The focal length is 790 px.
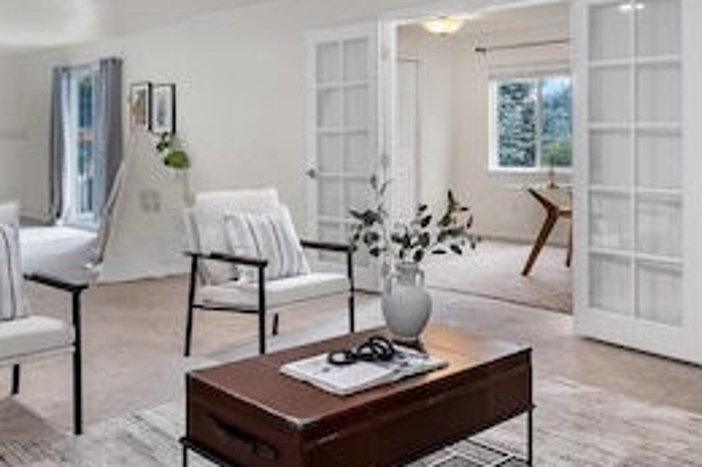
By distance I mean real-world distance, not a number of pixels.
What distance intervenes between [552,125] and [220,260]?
17.5ft

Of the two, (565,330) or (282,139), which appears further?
(282,139)

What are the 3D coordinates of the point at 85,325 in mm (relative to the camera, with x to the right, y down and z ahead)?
(-1617, 526, 4988)

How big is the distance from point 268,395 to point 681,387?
2311 millimetres

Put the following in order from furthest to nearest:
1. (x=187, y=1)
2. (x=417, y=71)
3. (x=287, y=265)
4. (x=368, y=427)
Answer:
(x=417, y=71) > (x=187, y=1) > (x=287, y=265) > (x=368, y=427)

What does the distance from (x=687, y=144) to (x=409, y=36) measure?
16.1ft

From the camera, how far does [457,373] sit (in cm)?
259

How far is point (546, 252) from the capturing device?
25.6ft

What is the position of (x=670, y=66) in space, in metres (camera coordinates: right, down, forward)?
(1.67, -0.88, 4.01)

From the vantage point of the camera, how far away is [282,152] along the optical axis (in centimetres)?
670

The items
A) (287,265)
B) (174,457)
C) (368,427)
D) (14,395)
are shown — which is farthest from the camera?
(287,265)

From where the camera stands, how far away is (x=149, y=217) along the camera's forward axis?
6569mm

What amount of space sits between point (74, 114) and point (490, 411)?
8.81m

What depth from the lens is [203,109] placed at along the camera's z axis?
755cm

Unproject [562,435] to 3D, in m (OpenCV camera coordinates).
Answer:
(0.84, 0.77, 3.27)

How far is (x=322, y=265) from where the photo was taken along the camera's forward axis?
6207 mm

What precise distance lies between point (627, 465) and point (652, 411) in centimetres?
59

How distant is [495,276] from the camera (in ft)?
21.8

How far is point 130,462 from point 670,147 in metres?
2.97

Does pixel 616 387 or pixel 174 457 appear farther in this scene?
pixel 616 387

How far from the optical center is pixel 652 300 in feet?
14.2

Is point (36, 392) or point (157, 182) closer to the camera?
point (36, 392)

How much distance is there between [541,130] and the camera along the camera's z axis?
28.0 ft
